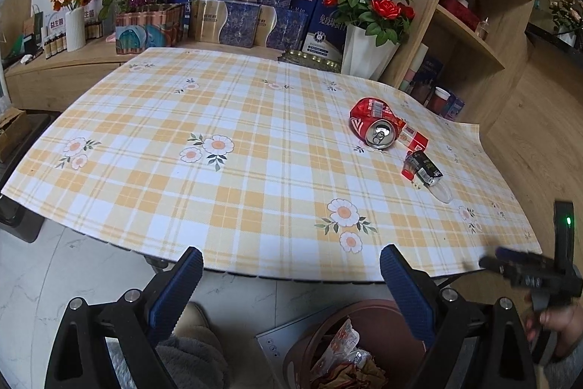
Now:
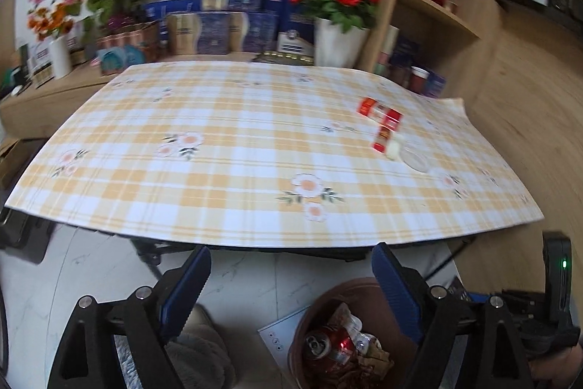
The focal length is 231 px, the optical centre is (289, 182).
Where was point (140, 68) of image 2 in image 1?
[160, 52]
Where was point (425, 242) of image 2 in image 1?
[444, 276]
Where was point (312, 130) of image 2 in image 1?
[345, 148]
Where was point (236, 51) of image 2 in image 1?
[260, 45]
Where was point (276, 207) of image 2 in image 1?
[313, 235]
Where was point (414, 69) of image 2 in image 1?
[437, 89]
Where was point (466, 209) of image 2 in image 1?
[479, 244]
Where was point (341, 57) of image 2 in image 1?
[369, 68]
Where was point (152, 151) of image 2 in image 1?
[175, 153]
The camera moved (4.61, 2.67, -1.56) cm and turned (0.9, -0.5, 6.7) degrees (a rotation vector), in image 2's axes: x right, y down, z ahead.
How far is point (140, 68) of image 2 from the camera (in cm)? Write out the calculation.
In image 1: (160, 52)
Lens distortion: too large to triangulate
Depth ≈ 48.9 cm
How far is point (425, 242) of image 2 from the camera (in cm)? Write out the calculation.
In image 1: (444, 276)
Lens distortion: too large to triangulate
Depth ≈ 24.0 cm
